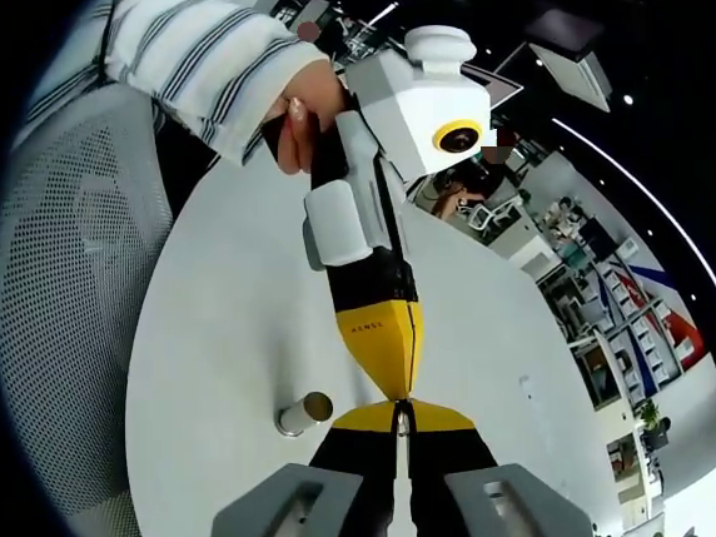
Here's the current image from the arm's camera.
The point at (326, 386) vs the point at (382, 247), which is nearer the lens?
the point at (382, 247)

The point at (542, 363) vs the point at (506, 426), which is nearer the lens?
the point at (506, 426)

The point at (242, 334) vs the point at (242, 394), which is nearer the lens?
the point at (242, 394)

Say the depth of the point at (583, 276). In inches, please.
~144.9 inches

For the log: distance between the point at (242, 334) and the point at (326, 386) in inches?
~3.4 inches

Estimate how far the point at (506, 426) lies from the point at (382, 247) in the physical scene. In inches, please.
~14.7 inches

